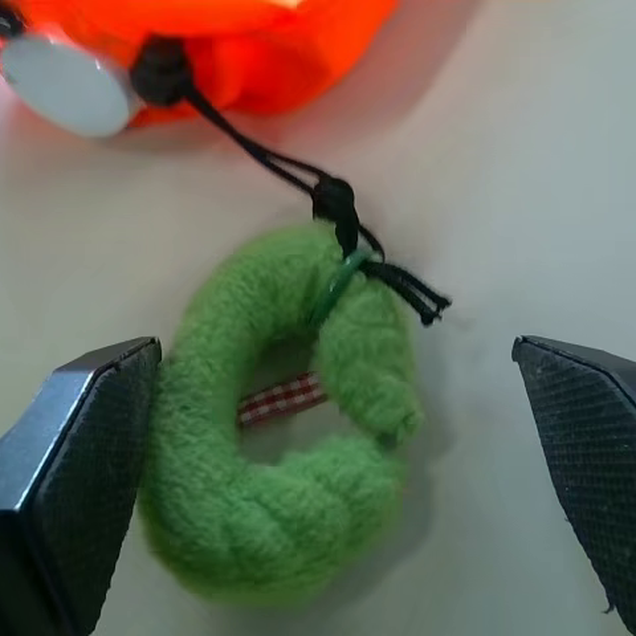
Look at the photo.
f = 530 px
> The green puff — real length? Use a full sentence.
Based on the photo, the length of the green puff is estimated at 2.7 inches.
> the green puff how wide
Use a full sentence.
To fit around the green puff, the fingers should spread 1.7 inches.
